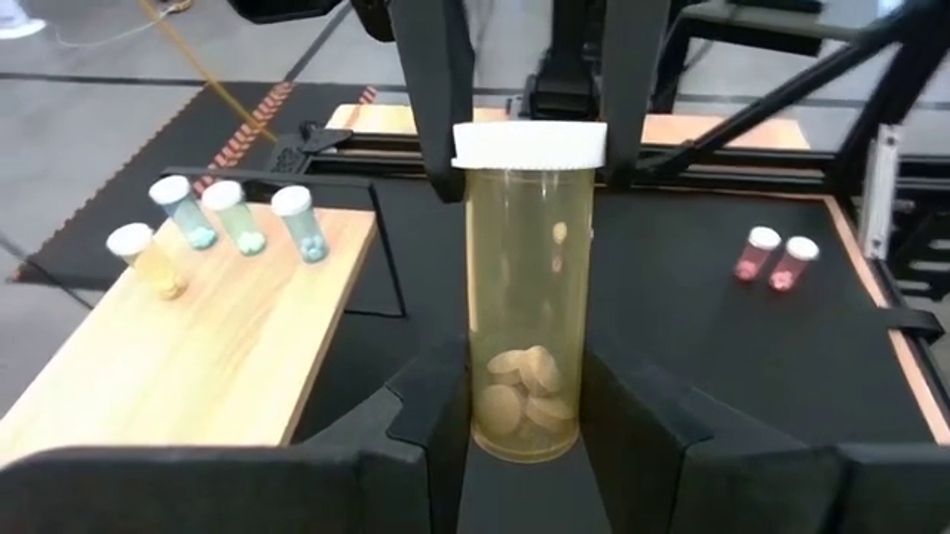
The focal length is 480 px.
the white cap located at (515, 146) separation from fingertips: 0.052 m.
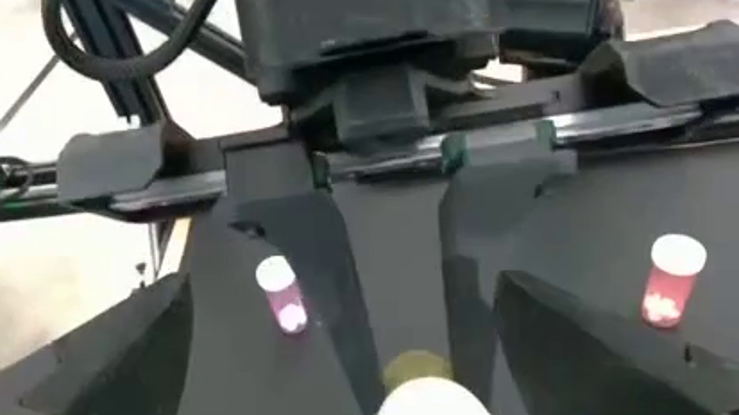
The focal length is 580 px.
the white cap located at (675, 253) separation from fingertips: 0.316 m.
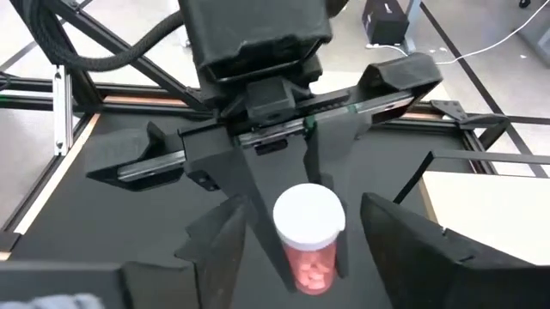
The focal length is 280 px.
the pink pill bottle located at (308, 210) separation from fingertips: 0.003 m.
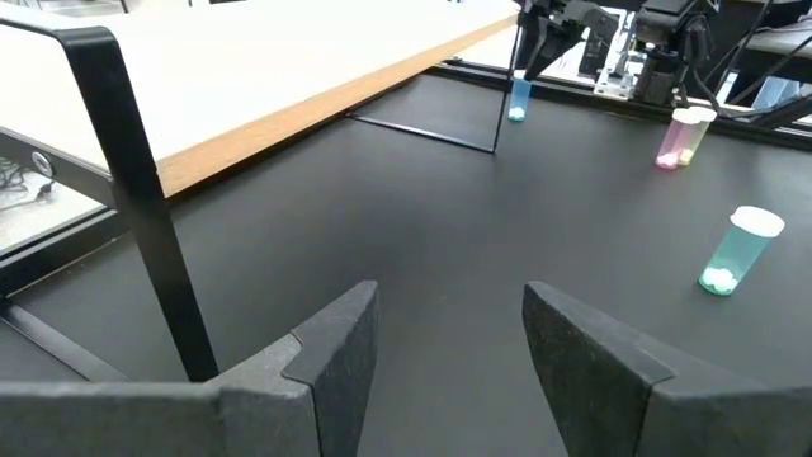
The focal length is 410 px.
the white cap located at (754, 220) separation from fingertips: 0.268 m.
